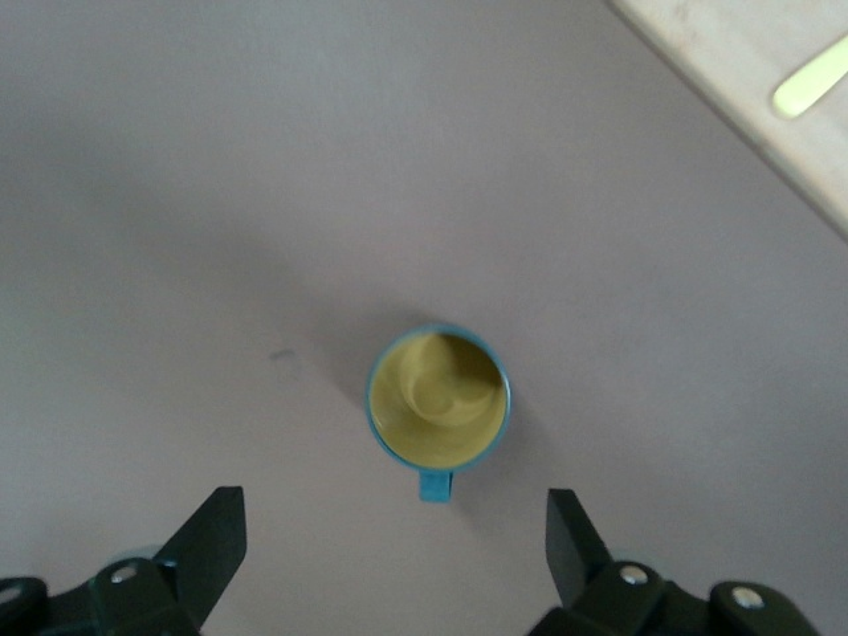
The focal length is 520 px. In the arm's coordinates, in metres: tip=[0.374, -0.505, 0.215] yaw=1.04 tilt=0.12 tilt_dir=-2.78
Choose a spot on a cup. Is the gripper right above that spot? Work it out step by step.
Cup: at (437, 391)
Where the gripper would land: (443, 403)
Error right in the image ~ -0.003 m
Error up in the image ~ 0.010 m
Image right, in the arm's axes = (cos(yaw), sin(yaw)) = (cos(1.04), sin(1.04)) = (0.506, 0.862)
Image up, in the arm's axes = (-sin(yaw), cos(yaw)) = (-0.862, 0.506)
Move = error right * image right + error up * image up = -0.003 * (0.506, 0.862) + 0.010 * (-0.862, 0.506) = (-0.010, 0.002) m
Target = tip + move = (0.374, -0.505) + (-0.010, 0.002) = (0.364, -0.503) m
Distance to move = sqrt((-0.010)**2 + 0.002**2) = 0.010 m
Lined up (within 0.02 m)? 0.010 < 0.02, so yes
